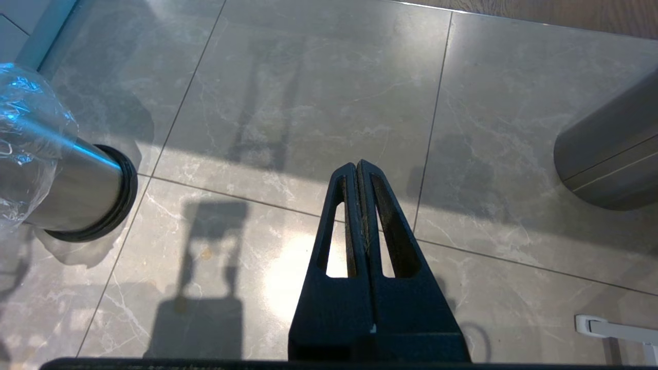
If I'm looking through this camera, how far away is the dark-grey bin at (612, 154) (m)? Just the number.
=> 0.56
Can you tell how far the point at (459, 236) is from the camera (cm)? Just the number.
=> 65
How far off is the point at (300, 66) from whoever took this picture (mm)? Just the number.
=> 790
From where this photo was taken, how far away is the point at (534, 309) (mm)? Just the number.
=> 611
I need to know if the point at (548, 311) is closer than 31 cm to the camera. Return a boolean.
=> false
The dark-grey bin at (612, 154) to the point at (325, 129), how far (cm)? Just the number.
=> 54
